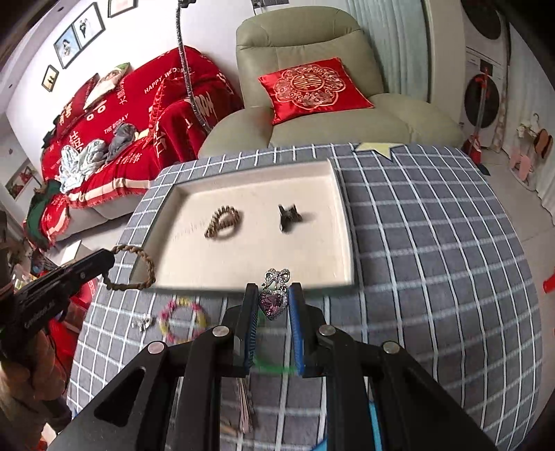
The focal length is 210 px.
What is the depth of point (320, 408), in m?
0.149
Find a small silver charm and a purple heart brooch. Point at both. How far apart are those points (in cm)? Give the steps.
Small silver charm: at (144, 323), depth ≈ 24.3 cm
Purple heart brooch: at (273, 302), depth ≈ 12.5 cm
Difference in the image plane ≈ 19.7 cm
Depth difference = 24.3 - 12.5 = 11.8 cm
Distance = sqrt(difference in the image plane^2 + depth difference^2) = sqrt(19.7^2 + 11.8^2) = 23.0 cm
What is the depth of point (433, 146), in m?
0.337
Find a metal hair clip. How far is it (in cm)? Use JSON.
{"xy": [245, 402], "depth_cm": 16.3}
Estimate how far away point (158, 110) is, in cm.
80.5
